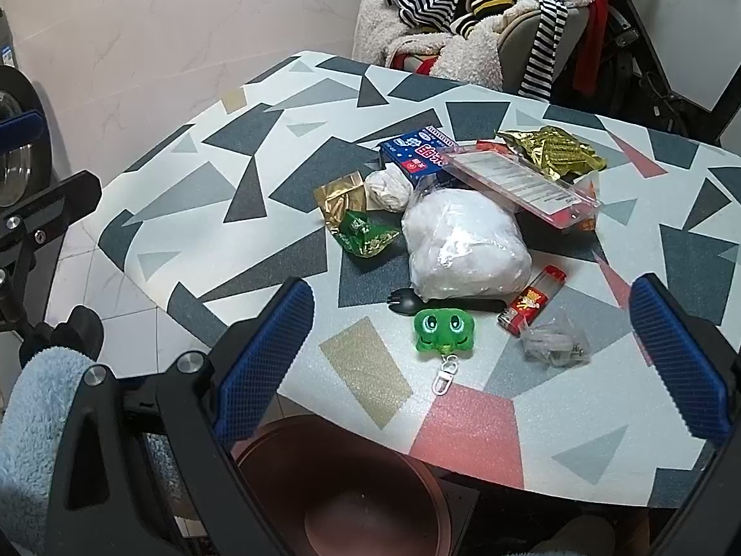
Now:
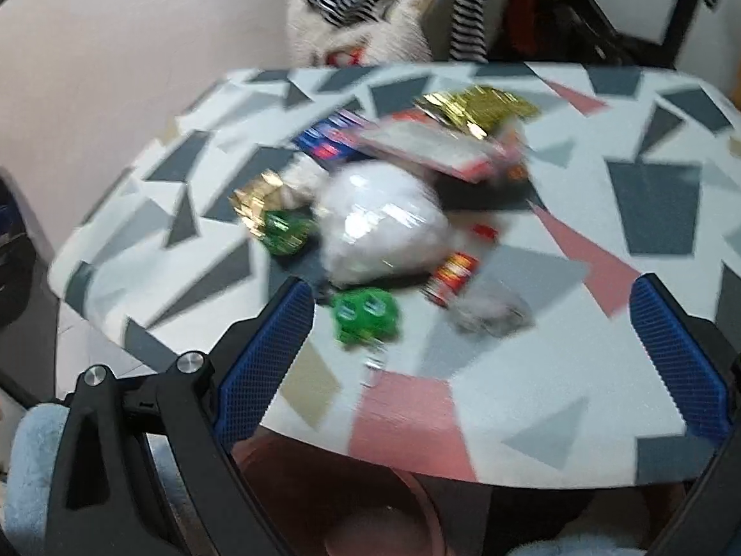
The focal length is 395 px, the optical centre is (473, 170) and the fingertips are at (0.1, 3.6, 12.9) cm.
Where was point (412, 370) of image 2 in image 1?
[480, 386]
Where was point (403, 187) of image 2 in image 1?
[496, 220]
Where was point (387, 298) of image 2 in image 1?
[467, 318]
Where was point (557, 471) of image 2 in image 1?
[591, 487]
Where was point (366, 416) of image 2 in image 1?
[433, 422]
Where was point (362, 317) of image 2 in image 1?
[442, 332]
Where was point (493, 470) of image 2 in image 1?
[539, 480]
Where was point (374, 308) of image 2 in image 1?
[455, 325]
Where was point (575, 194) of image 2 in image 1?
[632, 252]
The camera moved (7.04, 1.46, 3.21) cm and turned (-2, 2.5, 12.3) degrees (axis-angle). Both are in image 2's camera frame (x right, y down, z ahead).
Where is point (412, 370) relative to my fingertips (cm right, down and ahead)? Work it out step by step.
Match in image 1: (480, 386)
Lens distortion: too large to triangulate
Depth: about 24.5 cm
Right of the camera: about -4.2 cm
Down from the camera: about 13.8 cm
From the fingertips = (right, down, depth) - fingertips = (-4.2, 13.8, 24.5) - (0.1, 3.6, 12.9) = (-4.3, 10.2, 11.6) cm
Would closing now pinch that exact spot? no
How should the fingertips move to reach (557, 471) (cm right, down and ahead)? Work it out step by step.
Match in image 1: (591, 487)
Lens distortion: too large to triangulate
Depth: about 18.4 cm
Right of the camera: about 5.1 cm
Down from the camera: about 18.3 cm
From the fingertips = (right, down, depth) - fingertips = (5.1, 18.3, 18.4) - (0.1, 3.6, 12.9) = (5.0, 14.7, 5.5) cm
Would closing now pinch that exact spot? no
